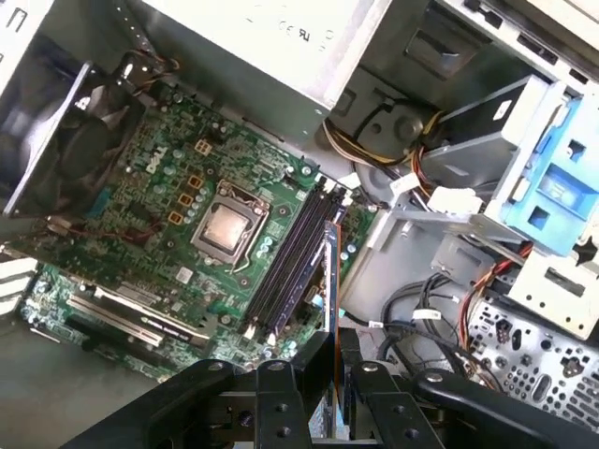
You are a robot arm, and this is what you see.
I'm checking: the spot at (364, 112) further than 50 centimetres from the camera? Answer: no
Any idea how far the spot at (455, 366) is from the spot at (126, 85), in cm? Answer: About 37.4 centimetres, straight-line.
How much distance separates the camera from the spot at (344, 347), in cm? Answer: Approximately 13.9 centimetres.
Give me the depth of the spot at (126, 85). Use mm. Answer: It's about 290 millimetres away.
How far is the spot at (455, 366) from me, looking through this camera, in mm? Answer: It's about 341 millimetres away.
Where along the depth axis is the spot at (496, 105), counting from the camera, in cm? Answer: 23.7 centimetres from the camera.
